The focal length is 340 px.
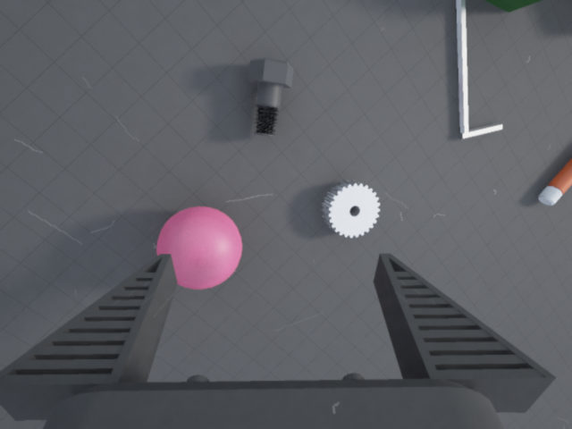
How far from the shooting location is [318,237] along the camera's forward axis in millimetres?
201

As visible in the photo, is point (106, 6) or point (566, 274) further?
point (566, 274)

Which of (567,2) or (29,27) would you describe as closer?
(29,27)

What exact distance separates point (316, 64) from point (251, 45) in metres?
0.035

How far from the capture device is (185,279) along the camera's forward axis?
149mm

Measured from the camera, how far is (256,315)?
20.3cm

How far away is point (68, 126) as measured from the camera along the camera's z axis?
0.507ft

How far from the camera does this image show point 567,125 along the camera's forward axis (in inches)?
8.95

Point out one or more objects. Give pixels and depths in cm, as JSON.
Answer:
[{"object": "gear", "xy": [342, 204], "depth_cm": 18.6}, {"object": "bolt", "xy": [269, 90], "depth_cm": 15.8}, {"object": "hex key", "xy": [464, 79], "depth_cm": 19.4}, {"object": "ball", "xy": [201, 247], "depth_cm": 14.5}]

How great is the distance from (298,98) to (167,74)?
6.6cm

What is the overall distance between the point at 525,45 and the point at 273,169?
17.2 cm

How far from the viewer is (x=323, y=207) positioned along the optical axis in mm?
196

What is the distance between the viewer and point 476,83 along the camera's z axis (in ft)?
0.663

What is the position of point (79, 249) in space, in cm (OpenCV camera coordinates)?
(-10.4, 1.8, 16.9)

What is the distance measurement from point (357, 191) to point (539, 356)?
23.5cm

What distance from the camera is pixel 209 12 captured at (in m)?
0.157

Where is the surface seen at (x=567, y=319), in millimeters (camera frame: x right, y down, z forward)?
(233, 87, 278)

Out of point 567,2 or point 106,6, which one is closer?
point 106,6
